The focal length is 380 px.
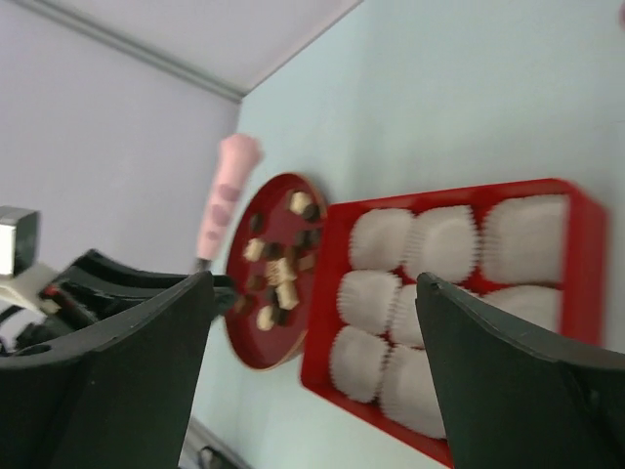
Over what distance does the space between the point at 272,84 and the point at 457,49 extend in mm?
463

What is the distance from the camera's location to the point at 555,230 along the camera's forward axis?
27.4 cm

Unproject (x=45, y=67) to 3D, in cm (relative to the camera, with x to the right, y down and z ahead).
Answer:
(-50.8, -31.6, 70.6)

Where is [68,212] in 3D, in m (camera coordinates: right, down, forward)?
(-0.467, -0.046, 0.713)

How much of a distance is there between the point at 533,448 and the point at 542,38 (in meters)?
0.370

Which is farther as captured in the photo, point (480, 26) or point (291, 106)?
point (291, 106)

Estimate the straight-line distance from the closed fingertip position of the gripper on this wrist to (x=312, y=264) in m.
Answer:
0.353

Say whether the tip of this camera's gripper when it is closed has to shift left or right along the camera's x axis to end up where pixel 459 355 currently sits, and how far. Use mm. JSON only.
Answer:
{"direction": "right", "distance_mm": 40}

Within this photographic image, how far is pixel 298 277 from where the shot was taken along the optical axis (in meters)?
0.548

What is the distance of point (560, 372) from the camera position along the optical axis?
6.1 cm

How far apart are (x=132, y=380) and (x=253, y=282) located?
0.545 m

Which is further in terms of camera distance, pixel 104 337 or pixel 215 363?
pixel 215 363

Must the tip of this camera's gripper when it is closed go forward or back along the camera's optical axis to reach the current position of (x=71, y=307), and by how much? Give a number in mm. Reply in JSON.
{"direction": "forward", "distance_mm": 102}

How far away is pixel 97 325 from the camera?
9.3cm

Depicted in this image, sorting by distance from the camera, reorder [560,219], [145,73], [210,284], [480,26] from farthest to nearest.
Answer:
[145,73] > [480,26] > [560,219] > [210,284]

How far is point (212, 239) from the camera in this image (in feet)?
0.921

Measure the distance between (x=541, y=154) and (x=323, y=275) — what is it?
235mm

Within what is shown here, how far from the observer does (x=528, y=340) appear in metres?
0.080

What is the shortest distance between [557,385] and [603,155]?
282 millimetres

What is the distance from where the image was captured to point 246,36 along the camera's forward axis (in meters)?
0.725

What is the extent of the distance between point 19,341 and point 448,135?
400 mm

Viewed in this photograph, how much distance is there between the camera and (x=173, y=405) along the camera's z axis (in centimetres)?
10.9

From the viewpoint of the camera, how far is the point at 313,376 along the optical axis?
0.408m

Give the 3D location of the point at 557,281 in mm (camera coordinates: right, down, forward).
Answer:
(167, 31, 263)

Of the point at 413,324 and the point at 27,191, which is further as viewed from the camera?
the point at 27,191

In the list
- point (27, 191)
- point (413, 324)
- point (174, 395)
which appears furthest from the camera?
point (27, 191)

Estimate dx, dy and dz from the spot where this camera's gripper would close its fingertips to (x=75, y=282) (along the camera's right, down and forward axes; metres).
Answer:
(-0.164, 0.015, 0.110)
